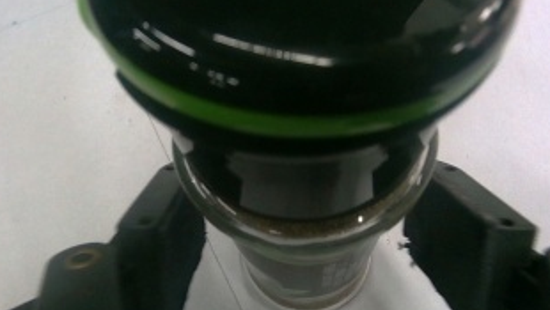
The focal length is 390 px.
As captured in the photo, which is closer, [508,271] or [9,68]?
[508,271]

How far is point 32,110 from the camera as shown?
170mm

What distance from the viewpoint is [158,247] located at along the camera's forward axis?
0.220 ft

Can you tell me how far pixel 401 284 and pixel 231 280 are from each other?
0.055m

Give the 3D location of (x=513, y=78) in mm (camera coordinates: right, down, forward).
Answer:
(97, -31, 158)

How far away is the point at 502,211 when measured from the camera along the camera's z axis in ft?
0.234

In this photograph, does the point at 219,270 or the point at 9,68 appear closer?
the point at 219,270

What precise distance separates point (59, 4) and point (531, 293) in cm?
23.6

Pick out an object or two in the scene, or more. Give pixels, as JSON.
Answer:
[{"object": "small glass jar", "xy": [306, 172]}]

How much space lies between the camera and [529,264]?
0.217 ft

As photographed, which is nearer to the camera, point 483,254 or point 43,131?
point 483,254

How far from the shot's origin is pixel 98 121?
16.4 centimetres

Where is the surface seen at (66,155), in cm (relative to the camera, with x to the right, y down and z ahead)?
(-8.6, 0.0, 15.7)

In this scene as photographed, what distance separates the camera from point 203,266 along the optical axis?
129mm

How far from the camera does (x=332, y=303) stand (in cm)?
11.8

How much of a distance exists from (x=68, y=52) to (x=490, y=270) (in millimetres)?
196

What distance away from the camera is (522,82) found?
0.157 meters

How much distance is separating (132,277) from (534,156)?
0.142 m
